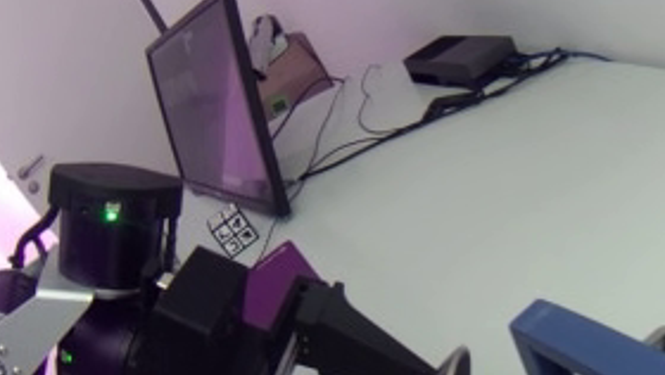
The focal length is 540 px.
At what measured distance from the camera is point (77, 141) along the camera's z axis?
2.279 m

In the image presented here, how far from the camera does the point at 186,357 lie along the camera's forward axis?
0.713 ft

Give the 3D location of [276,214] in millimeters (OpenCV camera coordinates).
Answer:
(-92, 43, 883)

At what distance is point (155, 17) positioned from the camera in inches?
92.69

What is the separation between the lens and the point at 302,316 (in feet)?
0.909

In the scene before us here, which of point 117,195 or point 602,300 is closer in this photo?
point 117,195

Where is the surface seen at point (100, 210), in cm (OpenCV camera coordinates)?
(-11.0, 0.8, 24.0)

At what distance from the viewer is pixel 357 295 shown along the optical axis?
61.6 cm

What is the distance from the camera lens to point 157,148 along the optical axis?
7.975ft

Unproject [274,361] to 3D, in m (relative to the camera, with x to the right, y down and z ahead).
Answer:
(-0.032, 0.088, 0.267)

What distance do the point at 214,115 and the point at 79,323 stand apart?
78.5cm

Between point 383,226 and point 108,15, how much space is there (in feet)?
6.851

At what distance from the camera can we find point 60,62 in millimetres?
2197

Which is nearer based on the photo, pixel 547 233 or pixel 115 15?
pixel 547 233

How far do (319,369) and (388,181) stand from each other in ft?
1.794

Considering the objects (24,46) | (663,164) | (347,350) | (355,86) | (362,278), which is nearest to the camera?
(347,350)

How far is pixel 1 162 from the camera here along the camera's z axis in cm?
215.5

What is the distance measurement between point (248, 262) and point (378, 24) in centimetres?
94.0

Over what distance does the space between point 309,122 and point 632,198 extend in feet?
2.959

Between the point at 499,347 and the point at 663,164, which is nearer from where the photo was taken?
the point at 499,347

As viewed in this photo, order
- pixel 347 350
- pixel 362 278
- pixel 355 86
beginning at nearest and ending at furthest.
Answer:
pixel 347 350, pixel 362 278, pixel 355 86

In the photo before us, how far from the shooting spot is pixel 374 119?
107.4 centimetres

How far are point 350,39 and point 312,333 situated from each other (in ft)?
5.347
